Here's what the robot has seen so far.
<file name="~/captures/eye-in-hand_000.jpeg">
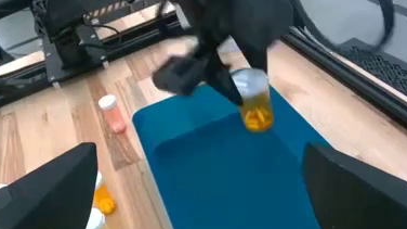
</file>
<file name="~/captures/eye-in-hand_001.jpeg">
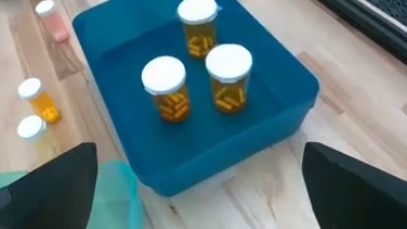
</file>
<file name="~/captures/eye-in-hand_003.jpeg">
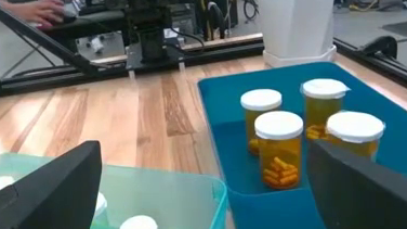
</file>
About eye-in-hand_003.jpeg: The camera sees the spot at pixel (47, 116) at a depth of 614 mm.
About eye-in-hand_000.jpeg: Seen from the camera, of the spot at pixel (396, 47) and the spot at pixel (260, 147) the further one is the spot at pixel (396, 47).
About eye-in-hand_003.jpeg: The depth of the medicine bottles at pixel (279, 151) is 349 mm.
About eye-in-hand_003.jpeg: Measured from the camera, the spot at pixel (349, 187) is 89 mm away.
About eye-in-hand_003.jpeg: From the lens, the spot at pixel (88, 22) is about 1208 mm away.
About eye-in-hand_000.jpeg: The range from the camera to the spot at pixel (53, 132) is 598 mm.
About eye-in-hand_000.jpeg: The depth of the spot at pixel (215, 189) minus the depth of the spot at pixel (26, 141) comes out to -138 mm.
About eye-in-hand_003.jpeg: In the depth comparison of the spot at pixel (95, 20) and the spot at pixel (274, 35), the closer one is the spot at pixel (274, 35).
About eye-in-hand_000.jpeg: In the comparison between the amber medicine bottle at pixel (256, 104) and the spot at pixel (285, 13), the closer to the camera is the spot at pixel (285, 13).
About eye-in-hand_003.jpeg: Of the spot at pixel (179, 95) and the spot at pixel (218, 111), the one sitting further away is the spot at pixel (179, 95).
